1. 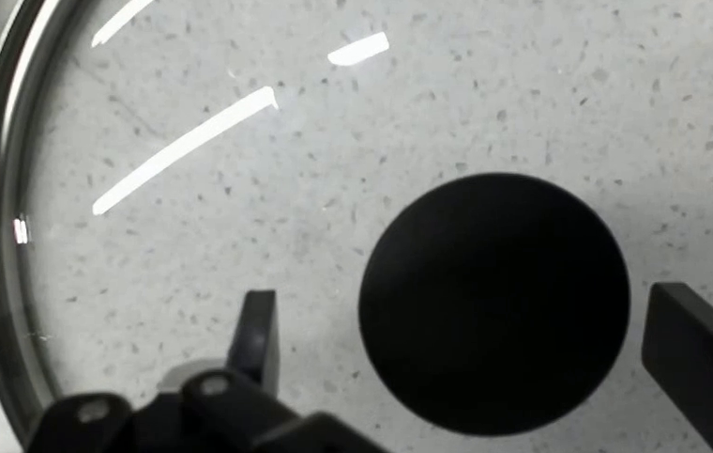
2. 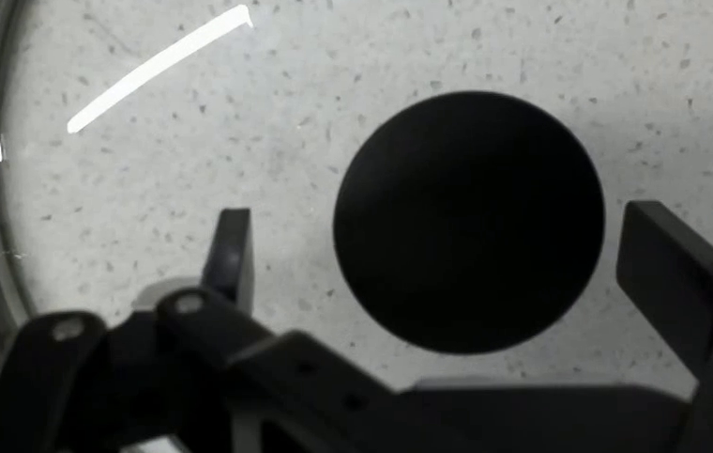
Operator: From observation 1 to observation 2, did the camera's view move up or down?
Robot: down
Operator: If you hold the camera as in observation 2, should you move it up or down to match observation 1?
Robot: up
